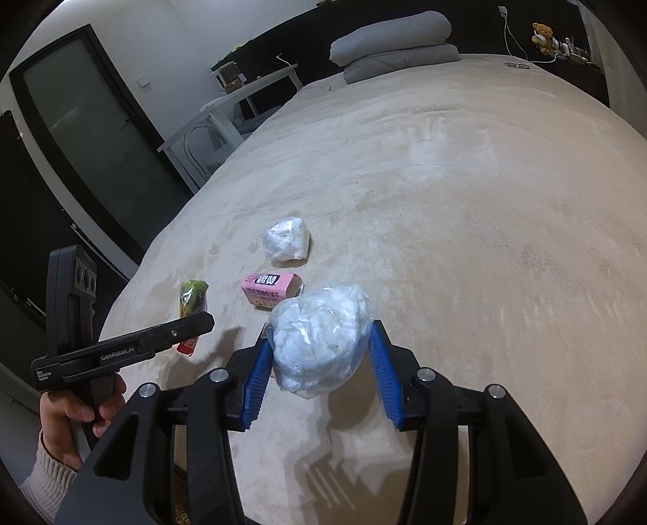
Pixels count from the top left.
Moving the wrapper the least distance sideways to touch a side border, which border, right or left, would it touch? left
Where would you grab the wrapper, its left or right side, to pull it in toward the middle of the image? right
